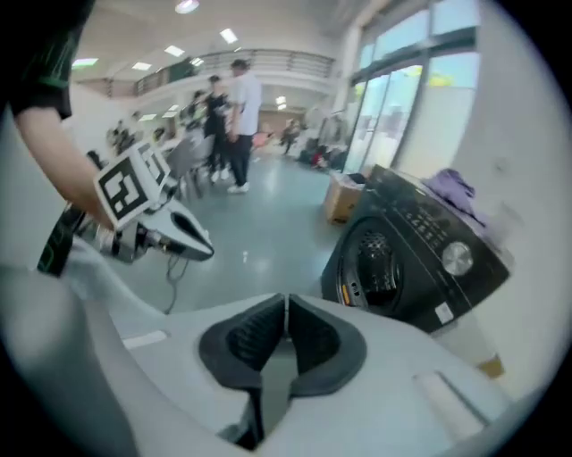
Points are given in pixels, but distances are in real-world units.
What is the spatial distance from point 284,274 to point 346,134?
3.009 metres

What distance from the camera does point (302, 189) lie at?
82.60 inches

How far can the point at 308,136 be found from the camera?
3.177 m

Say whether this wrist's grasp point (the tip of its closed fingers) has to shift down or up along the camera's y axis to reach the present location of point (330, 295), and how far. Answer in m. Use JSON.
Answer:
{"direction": "down", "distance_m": 0.352}

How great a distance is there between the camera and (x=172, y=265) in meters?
0.894

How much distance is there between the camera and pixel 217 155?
1758mm

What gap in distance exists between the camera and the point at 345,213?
1394mm

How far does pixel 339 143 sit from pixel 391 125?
1.304 metres

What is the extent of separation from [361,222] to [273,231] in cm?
90.4

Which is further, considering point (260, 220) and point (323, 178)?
point (323, 178)

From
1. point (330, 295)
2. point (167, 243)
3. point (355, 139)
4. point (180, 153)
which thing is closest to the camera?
point (167, 243)

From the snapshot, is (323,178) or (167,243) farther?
(323,178)

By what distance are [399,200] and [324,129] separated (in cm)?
312.8

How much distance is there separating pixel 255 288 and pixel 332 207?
3.696ft

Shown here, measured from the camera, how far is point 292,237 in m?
1.283

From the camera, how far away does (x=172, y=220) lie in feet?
0.559

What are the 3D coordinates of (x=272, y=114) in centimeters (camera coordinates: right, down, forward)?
(-42.6, -324.0, 313.7)

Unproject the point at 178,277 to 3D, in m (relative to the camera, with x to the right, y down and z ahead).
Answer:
(-0.835, 0.374, 0.835)

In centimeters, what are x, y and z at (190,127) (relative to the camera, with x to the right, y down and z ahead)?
(-187.8, -198.2, 191.5)

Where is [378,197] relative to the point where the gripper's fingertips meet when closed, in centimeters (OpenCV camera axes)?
(34.8, -16.8, 33.3)

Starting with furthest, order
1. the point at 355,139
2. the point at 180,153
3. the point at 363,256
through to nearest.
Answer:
the point at 355,139 > the point at 180,153 > the point at 363,256

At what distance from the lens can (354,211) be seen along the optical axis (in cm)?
62.3

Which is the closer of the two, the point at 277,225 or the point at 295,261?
the point at 295,261

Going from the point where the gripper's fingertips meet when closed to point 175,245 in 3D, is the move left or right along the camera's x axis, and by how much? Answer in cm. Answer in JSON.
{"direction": "left", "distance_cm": 14.5}

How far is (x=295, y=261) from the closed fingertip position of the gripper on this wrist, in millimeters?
1003

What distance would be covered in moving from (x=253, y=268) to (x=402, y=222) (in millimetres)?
958

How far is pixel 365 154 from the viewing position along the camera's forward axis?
202.0cm
